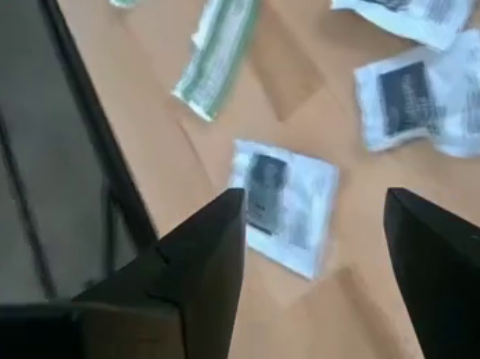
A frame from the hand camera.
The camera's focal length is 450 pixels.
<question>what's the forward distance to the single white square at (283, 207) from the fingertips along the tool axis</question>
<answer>8.5 cm</answer>
